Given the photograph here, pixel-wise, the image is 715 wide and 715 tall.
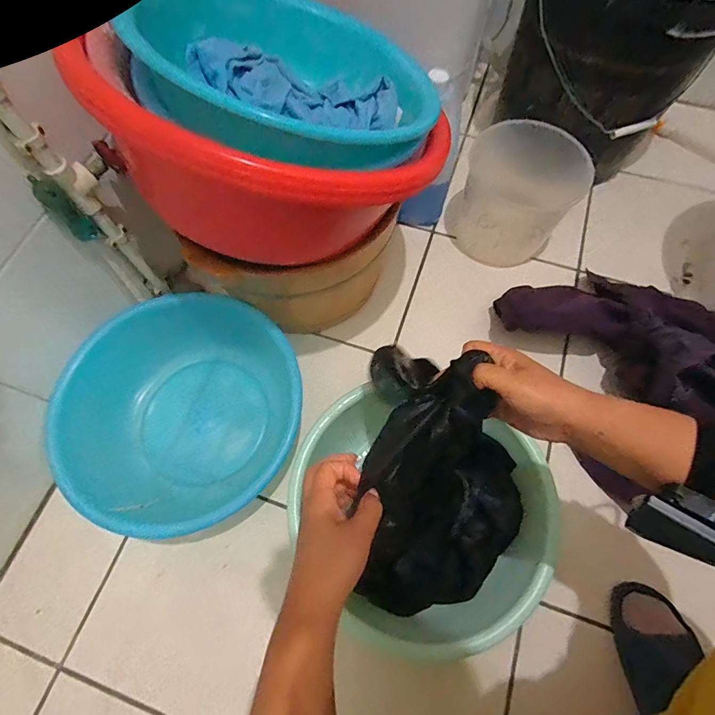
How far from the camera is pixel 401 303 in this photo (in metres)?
0.821

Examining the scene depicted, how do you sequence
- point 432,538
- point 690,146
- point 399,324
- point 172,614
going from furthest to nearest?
point 690,146 > point 399,324 > point 172,614 > point 432,538

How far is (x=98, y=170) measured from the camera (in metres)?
0.551

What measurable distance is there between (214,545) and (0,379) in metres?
0.382

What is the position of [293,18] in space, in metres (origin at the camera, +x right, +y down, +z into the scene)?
(-0.087, -0.464, 0.555)

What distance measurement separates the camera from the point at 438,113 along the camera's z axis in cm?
50.8

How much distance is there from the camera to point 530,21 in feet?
2.339

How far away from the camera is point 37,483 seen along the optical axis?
66.7 cm

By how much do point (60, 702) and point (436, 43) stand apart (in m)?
1.436

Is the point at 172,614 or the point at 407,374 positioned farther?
the point at 172,614

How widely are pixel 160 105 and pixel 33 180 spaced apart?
0.662 ft

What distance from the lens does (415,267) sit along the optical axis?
0.849 metres

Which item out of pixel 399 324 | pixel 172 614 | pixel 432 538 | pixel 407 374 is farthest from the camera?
pixel 399 324

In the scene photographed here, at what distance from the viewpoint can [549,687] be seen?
0.584 m

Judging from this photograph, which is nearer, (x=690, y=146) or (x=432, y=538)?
(x=432, y=538)

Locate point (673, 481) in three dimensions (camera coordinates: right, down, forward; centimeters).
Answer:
(24.7, 9.7, 31.7)

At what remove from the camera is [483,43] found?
0.940 m

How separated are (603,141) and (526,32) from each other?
0.260 m

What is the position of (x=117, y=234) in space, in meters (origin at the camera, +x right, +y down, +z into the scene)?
(-0.365, -0.187, 0.617)

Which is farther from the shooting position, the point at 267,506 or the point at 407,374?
the point at 267,506

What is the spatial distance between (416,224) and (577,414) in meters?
0.640

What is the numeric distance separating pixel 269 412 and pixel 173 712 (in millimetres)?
443

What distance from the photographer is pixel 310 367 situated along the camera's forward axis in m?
0.737
